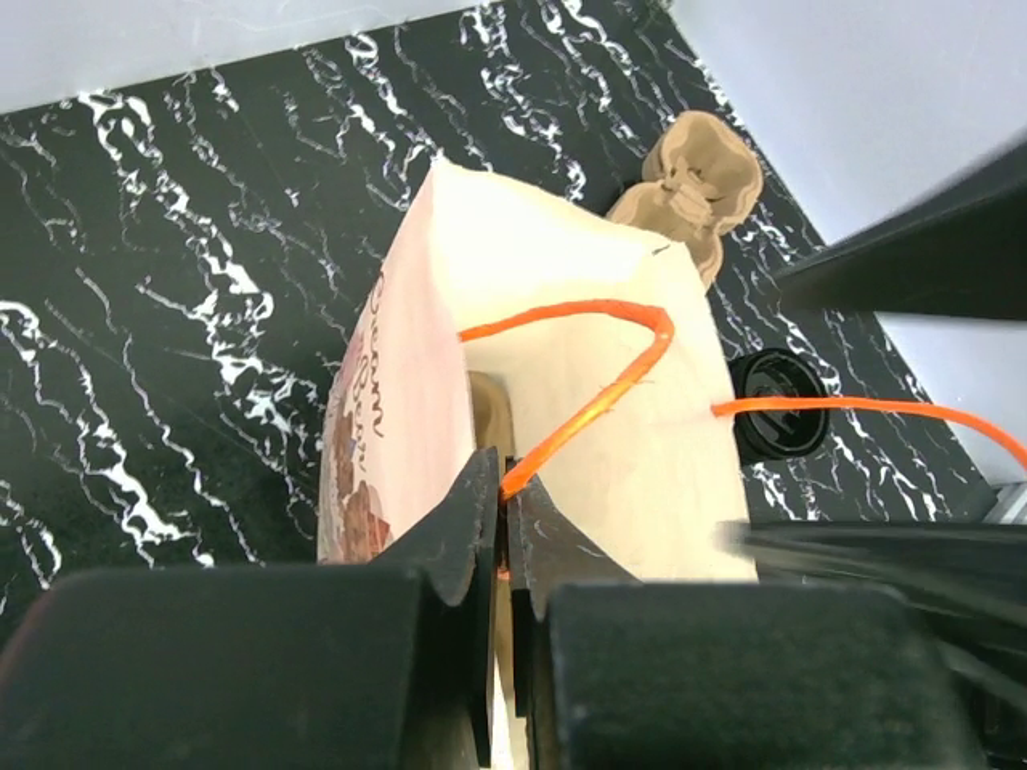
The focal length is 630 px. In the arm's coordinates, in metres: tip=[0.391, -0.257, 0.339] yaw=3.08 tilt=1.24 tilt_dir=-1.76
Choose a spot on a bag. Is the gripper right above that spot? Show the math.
Bag: at (487, 249)
Where the gripper would land: (350, 568)
Offset right in the image ≈ 0.017 m
Offset up in the image ≈ 0.112 m
Image right, in the arm's axes = (cos(yaw), sin(yaw)) = (cos(3.08), sin(3.08)) = (-0.998, 0.062)
Image up, in the arm's axes = (-sin(yaw), cos(yaw)) = (-0.062, -0.998)
Move = offset right · image right + offset up · image up = 0.017 · (-0.998, 0.062) + 0.112 · (-0.062, -0.998) = (-0.024, -0.111) m
Goal = tip + move = (0.391, -0.257) + (-0.024, -0.111) = (0.367, -0.368) m
Distance to move = √((-0.024)² + (-0.111)²) = 0.114 m
Lined up (within 0.02 m)? 0.114 ≥ 0.02, so no
